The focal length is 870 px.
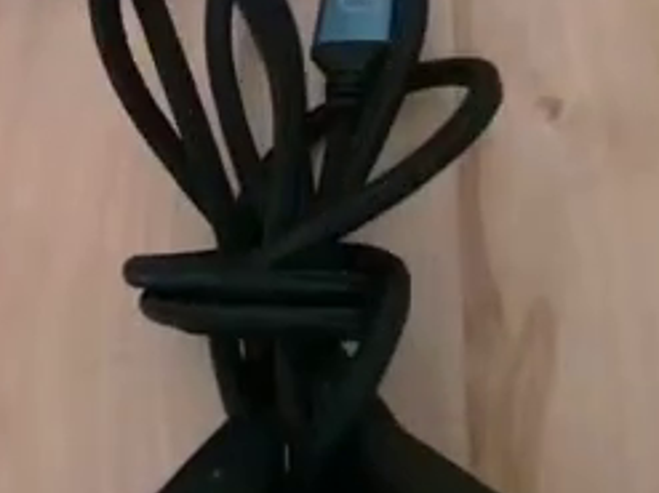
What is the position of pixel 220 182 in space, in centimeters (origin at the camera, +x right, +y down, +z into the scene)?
(-1.6, -0.9, 12.3)

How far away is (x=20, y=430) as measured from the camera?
0.138m

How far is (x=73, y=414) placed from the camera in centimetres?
13.8

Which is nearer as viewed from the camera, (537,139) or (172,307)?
(172,307)

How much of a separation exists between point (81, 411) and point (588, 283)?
8.3 centimetres

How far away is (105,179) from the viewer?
0.148 metres

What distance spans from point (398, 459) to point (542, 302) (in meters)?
0.053

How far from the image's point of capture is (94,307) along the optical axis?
142 mm

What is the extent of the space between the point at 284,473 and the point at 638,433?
0.201ft

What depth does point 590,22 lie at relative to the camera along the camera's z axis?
5.79 inches

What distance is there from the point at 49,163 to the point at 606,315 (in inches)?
3.76

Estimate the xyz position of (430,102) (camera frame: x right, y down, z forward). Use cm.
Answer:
(1.6, -2.3, 14.7)

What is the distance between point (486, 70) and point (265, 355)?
0.194ft

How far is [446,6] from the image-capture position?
0.150m

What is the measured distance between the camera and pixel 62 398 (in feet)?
0.456

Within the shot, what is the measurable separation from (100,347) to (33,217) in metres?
0.027

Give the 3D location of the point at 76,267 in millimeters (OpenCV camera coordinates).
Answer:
(-44, 4, 145)

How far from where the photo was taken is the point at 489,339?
13.5cm

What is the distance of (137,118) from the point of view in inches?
5.17
